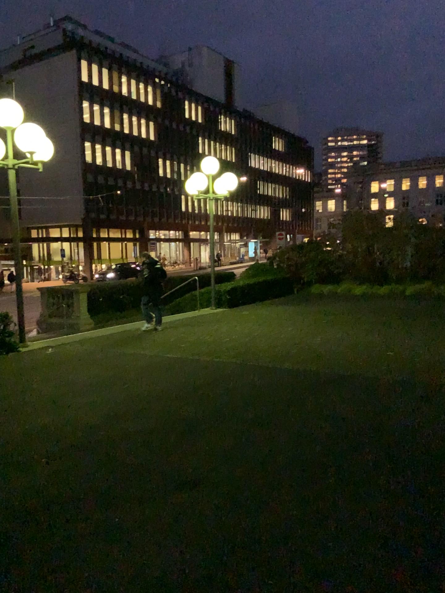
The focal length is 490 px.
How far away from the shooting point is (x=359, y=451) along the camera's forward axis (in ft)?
12.6

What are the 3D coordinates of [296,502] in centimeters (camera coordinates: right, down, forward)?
(47, 134, 311)

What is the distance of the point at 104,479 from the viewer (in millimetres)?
3482

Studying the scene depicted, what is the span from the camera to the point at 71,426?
4.59m

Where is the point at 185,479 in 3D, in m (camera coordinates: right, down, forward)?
(-0.25, 1.33, 3.45)

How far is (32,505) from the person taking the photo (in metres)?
3.15

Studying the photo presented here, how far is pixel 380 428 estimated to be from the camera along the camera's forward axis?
4.30 m

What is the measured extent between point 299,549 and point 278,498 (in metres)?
0.55

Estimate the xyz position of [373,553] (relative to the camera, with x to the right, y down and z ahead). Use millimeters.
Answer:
(788, 1371, 2557)

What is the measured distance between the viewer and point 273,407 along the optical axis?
4.90 m

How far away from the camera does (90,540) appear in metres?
2.76

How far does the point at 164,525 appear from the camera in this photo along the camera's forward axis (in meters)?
2.87

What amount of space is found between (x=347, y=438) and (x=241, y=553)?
1.81 meters

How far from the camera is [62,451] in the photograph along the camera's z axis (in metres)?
4.01
